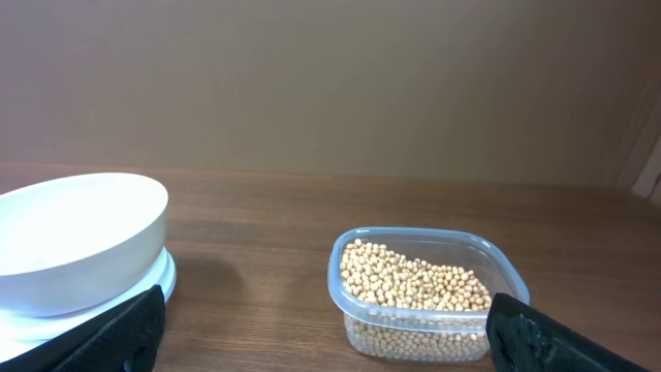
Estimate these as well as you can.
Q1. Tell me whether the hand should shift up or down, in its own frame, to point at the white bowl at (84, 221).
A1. down

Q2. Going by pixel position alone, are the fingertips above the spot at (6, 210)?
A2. No.

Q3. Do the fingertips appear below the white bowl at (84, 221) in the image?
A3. Yes.

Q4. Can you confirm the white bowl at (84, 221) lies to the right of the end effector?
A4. No.

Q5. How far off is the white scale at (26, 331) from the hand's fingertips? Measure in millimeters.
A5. 300

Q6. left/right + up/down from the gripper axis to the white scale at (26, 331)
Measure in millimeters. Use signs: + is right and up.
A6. [-237, -142]

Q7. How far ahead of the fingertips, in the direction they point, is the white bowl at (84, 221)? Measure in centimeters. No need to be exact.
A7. 24

